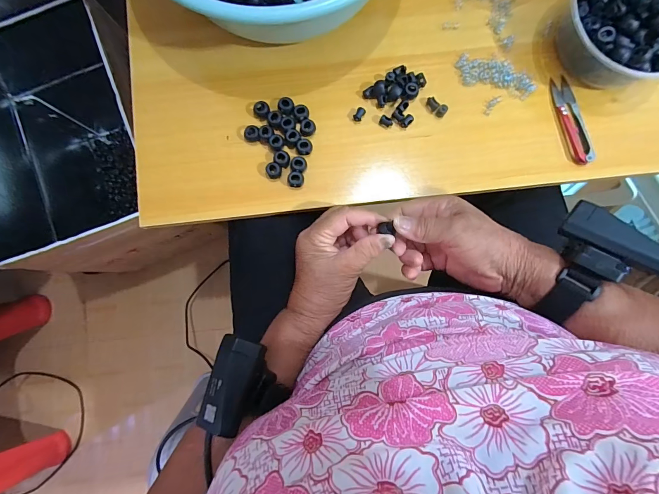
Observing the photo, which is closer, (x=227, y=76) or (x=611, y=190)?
(x=227, y=76)

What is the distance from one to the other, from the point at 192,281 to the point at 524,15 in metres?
0.818

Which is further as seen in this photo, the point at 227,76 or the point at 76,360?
the point at 76,360

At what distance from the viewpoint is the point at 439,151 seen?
0.365 meters

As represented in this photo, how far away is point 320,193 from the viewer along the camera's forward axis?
359 millimetres

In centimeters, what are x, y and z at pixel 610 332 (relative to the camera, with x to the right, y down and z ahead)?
(20.5, 6.2, 23.8)

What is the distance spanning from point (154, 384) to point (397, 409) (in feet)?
2.864

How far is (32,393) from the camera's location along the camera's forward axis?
0.805 metres

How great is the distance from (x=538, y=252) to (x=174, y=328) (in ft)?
2.759

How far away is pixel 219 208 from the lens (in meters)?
0.363

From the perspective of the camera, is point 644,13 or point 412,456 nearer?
point 412,456

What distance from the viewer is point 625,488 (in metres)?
0.117

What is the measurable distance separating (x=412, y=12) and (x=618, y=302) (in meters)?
0.358

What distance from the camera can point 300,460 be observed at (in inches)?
6.41

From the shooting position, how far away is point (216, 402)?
243 millimetres

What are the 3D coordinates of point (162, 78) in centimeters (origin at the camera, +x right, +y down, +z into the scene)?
(-18.7, -18.9, 36.7)

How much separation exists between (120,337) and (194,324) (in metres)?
0.190

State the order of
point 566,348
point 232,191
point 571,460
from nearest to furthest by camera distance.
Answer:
point 571,460 → point 566,348 → point 232,191

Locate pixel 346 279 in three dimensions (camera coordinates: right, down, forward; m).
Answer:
(0.016, 0.030, 0.307)

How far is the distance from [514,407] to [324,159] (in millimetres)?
284

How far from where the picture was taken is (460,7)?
372 mm

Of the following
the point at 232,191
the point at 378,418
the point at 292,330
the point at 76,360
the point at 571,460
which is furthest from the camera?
the point at 76,360

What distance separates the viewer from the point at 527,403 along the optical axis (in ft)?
0.520
